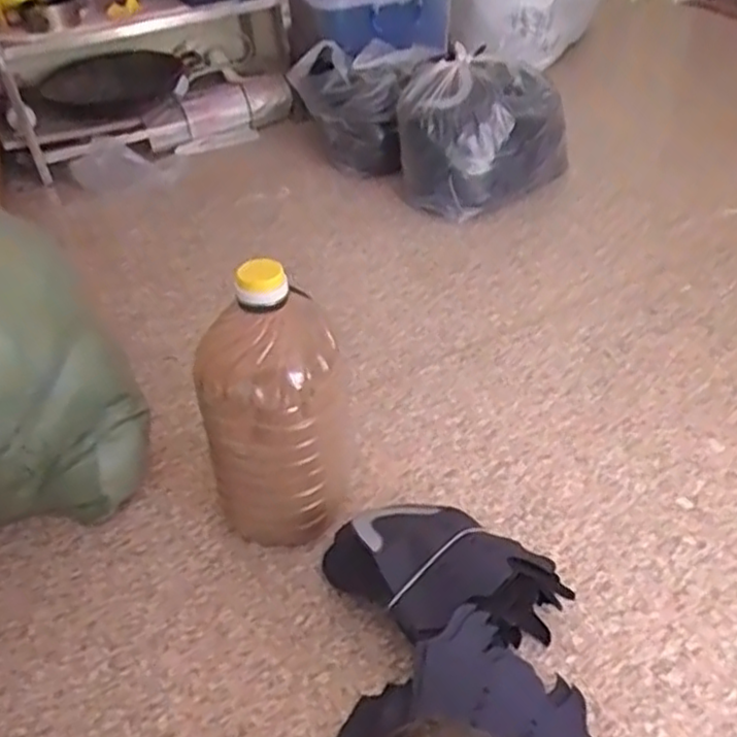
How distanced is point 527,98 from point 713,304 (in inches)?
21.58

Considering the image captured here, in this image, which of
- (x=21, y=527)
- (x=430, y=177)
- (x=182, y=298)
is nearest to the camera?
(x=21, y=527)

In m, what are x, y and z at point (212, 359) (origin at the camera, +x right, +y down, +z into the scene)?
(-0.173, -0.010, 0.813)

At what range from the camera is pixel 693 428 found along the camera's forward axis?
1.121 meters

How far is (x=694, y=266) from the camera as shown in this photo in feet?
4.588

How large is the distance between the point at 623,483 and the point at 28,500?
0.828 metres

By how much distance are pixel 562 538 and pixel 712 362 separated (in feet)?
1.498

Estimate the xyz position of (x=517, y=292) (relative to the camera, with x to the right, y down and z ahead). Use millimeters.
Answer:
(277, -141, 1355)

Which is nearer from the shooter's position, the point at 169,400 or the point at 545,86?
the point at 169,400

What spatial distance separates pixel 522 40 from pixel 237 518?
1.594 metres

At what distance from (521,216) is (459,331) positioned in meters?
0.377

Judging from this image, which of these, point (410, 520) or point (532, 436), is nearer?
point (410, 520)

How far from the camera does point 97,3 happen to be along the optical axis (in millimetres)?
1434

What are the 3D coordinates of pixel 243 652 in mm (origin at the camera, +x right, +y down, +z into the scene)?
(-153, 349, 896)

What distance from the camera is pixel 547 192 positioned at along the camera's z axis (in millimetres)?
1604

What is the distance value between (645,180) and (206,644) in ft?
4.434

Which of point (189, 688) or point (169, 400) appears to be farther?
point (169, 400)

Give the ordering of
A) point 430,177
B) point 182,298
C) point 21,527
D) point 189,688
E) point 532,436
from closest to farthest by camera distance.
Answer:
point 189,688 < point 21,527 < point 532,436 < point 182,298 < point 430,177

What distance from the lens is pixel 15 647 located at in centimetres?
91.0

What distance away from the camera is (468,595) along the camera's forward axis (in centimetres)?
82.6

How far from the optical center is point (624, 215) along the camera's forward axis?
154.5cm

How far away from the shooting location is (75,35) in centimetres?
129.3

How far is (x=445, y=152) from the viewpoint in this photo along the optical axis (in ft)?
4.751
